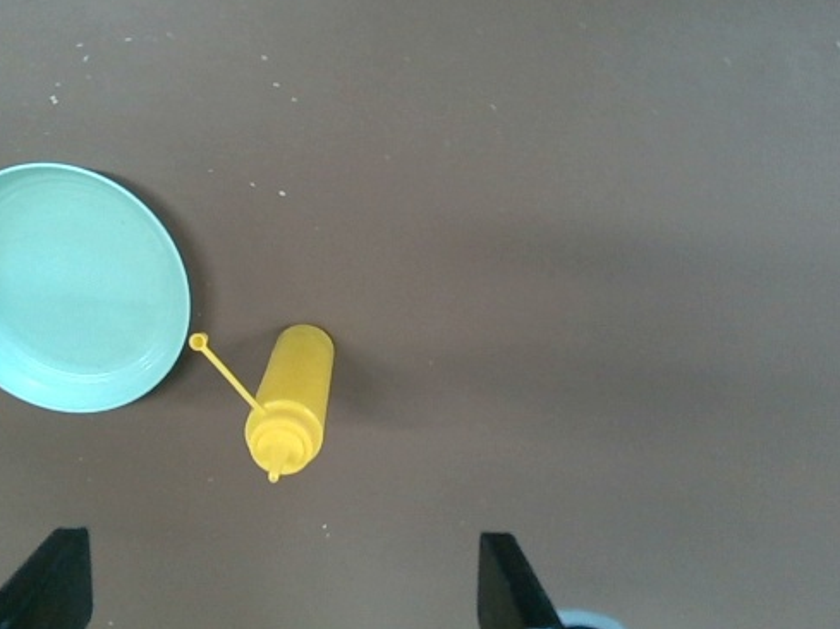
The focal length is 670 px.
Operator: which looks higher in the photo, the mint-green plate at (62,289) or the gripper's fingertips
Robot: the mint-green plate at (62,289)
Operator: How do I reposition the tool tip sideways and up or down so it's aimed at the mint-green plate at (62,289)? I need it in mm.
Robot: left by 203 mm; up by 30 mm
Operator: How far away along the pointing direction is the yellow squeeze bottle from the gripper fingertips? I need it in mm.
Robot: 221 mm
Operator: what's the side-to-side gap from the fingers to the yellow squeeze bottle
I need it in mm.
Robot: left by 17 mm
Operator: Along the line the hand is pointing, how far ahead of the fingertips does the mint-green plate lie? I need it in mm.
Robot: 371 mm
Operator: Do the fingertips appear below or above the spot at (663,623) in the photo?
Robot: above
